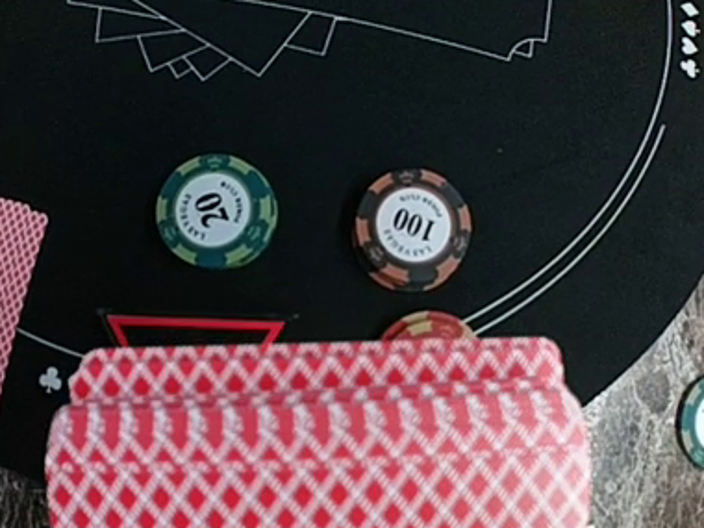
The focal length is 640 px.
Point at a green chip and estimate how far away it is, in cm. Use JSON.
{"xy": [217, 208], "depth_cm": 21.3}
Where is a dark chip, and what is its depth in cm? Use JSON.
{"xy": [410, 228], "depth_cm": 21.3}
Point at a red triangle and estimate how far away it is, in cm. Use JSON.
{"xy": [193, 328], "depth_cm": 21.7}
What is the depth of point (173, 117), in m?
0.226
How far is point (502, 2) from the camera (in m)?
0.231
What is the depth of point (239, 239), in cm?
21.2
